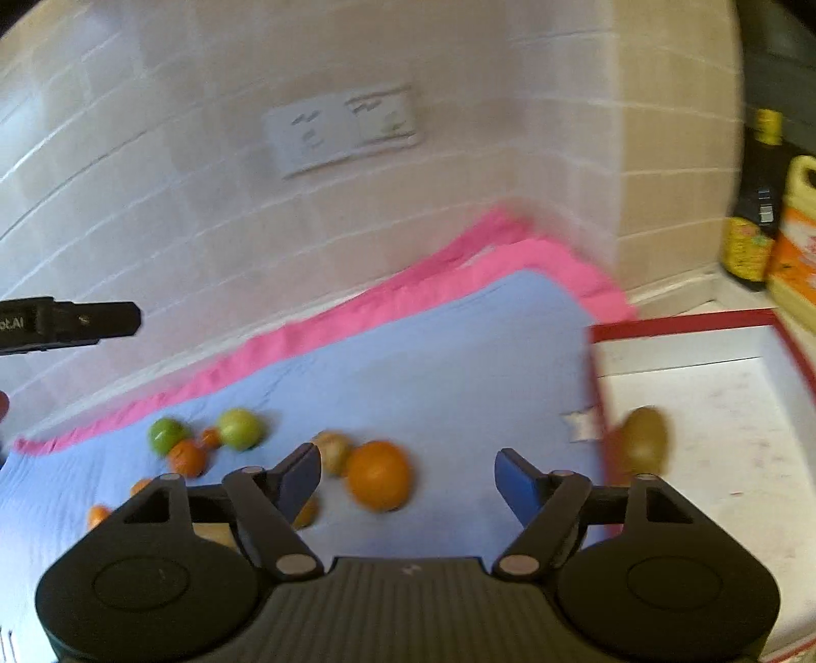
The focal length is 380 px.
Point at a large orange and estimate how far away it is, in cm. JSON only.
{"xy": [378, 470], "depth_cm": 27.7}
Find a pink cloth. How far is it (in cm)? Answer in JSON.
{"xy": [503, 245], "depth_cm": 49.6}
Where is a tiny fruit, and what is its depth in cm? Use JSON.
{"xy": [185, 459], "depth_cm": 34.2}
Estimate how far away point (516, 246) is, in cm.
48.2
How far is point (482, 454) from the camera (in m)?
0.324
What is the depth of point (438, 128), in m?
0.418
